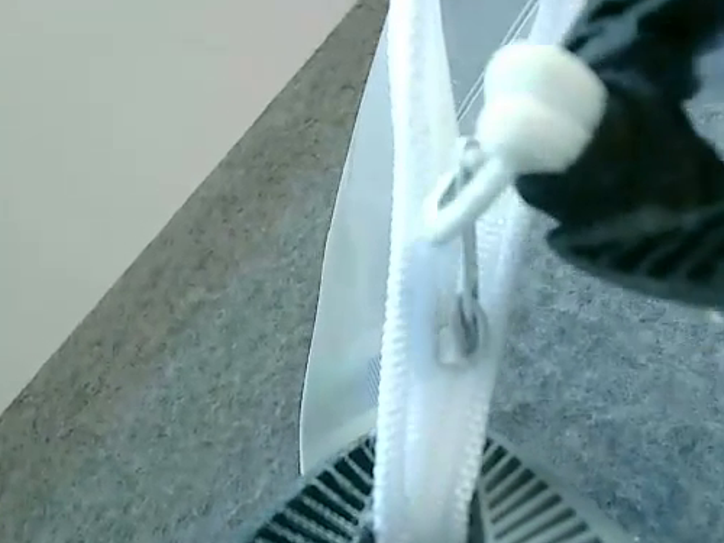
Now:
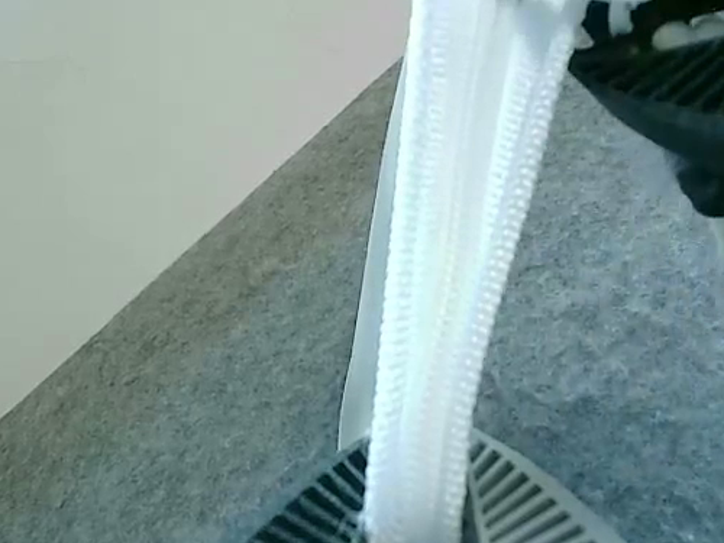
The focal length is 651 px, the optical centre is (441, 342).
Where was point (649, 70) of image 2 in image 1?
moved
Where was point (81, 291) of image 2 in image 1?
[3, 346]
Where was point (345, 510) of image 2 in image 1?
on the gripper
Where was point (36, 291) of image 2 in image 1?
out of view
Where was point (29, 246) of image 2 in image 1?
out of view
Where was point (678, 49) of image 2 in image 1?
moved
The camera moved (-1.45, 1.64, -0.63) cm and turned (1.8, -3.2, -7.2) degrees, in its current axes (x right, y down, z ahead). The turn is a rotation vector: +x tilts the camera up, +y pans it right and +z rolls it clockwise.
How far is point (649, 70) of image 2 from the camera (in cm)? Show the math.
Match in image 1: it moved, so can't triangulate
Depth by eye ~ 12.0 cm
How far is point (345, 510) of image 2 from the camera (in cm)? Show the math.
Match in image 1: it moves with the camera, so can't triangulate
Depth by eye ~ 11.2 cm
